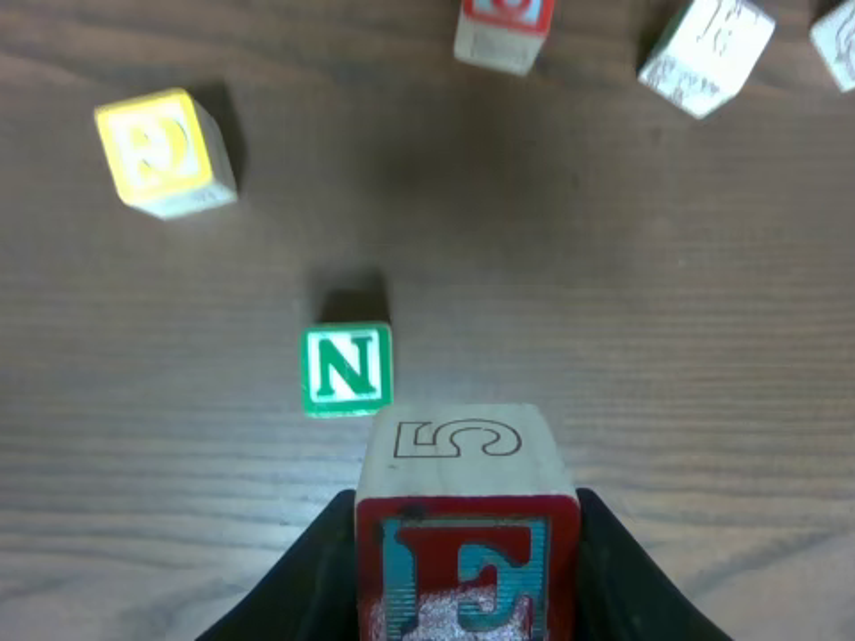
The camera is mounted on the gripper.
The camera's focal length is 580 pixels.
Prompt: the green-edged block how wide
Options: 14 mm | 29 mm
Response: 29 mm

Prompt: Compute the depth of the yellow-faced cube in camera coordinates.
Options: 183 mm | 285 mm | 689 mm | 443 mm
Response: 183 mm

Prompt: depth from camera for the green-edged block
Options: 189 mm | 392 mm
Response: 189 mm

